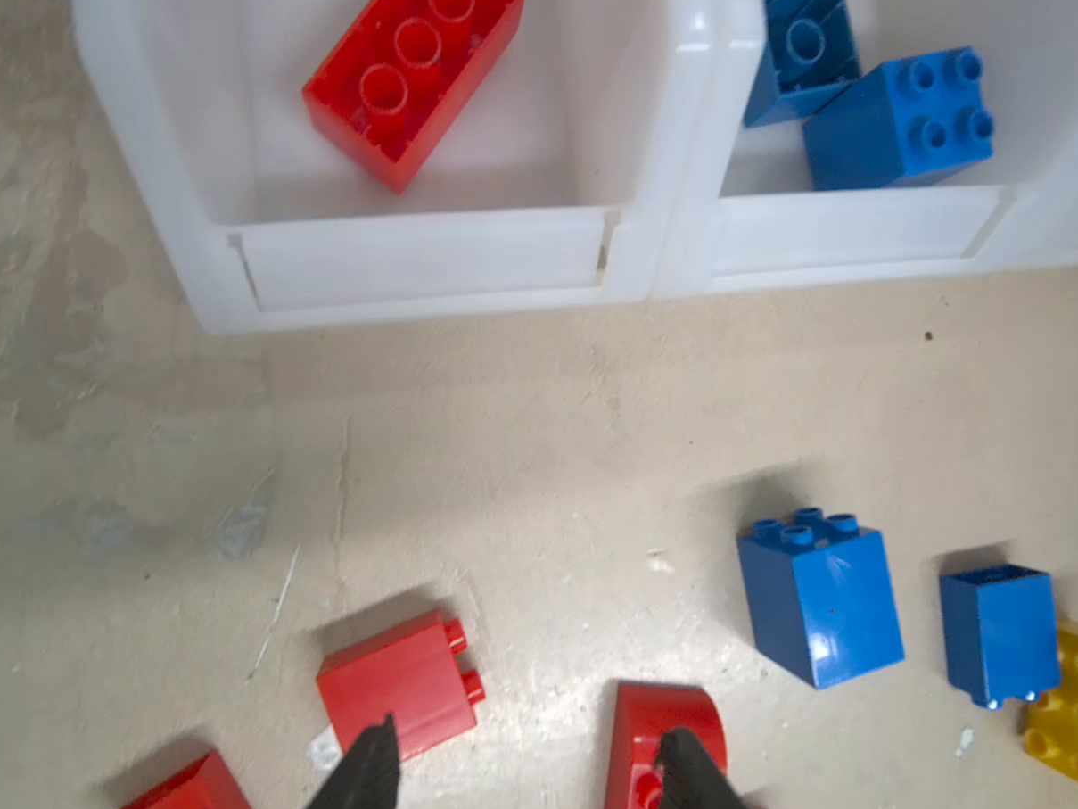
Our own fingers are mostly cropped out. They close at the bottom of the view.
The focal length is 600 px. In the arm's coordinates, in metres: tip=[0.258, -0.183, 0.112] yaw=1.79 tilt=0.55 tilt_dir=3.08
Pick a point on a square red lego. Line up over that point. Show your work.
Square red lego: pixel (411, 683)
Going straight down, the gripper lands at: (475, 615)
Error right in the image ≈ -0.020 m
Error up in the image ≈ -0.014 m
Image right, in the arm's axes = (cos(yaw), sin(yaw)) = (cos(1.79), sin(1.79)) = (-0.217, 0.976)
Image up, in the arm's axes = (-sin(yaw), cos(yaw)) = (-0.976, -0.217)
Move = error right · image right + error up · image up = -0.020 · (-0.217, 0.976) + (-0.014) · (-0.976, -0.217) = (0.018, -0.016) m
Target = tip + move = (0.258, -0.183) + (0.018, -0.016) = (0.276, -0.199) m
Length of the move = √(0.018² + (-0.016)²) = 0.024 m
Already lined up (within 0.02 m)? 0.024 ≥ 0.02, so no
